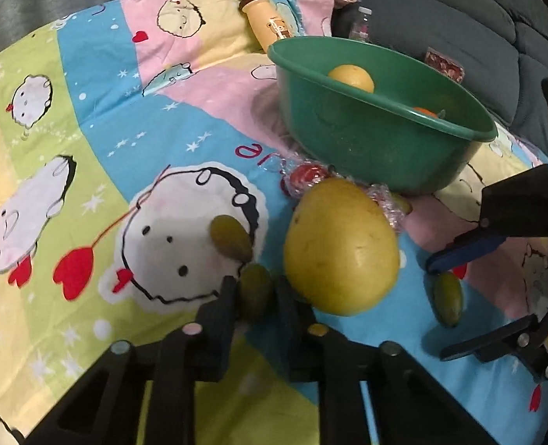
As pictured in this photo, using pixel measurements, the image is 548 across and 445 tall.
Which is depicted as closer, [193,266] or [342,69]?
[193,266]

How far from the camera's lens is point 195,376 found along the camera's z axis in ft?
0.20

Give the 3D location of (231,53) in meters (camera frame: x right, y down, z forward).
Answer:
(-0.078, -0.335, 0.381)

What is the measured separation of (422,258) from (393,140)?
77 mm

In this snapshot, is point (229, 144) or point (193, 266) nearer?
point (193, 266)

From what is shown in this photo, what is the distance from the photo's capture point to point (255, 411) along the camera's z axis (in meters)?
0.08

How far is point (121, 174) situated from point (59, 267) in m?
0.10

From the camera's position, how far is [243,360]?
99 millimetres

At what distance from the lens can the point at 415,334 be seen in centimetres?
10.5

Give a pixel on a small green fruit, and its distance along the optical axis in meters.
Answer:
[255, 295], 0.108 meters

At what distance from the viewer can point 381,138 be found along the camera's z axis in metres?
0.12

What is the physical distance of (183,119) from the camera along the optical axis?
0.730ft

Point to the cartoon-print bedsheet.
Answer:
(65,125)

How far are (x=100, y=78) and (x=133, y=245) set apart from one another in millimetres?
304

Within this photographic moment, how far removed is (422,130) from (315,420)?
15.2 cm

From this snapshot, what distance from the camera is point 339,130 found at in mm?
133

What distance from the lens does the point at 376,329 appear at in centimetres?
10.9

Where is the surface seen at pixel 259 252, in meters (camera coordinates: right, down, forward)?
(-0.008, 0.017, 0.135)

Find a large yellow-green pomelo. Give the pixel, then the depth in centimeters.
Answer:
(340,250), 8.4 centimeters
